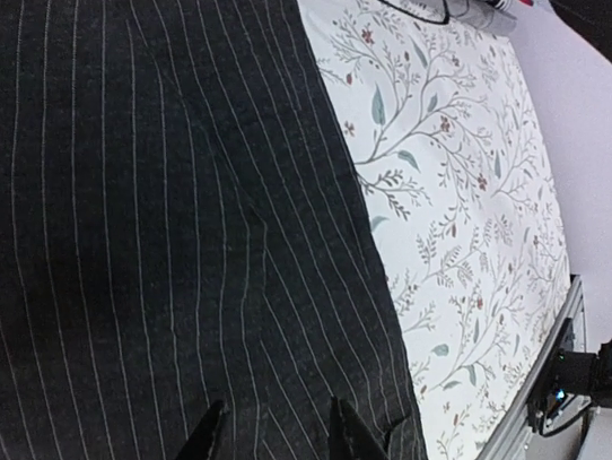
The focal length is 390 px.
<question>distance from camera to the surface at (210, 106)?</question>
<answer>It's 166 millimetres away.</answer>
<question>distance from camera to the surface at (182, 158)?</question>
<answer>It's 159 millimetres away.</answer>
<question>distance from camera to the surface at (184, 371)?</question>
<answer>It's 156 millimetres away.</answer>
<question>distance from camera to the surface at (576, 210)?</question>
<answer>It's 549 millimetres away.</answer>
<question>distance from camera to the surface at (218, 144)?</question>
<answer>It's 170 millimetres away.</answer>
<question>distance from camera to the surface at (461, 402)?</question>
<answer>It's 306 millimetres away.</answer>
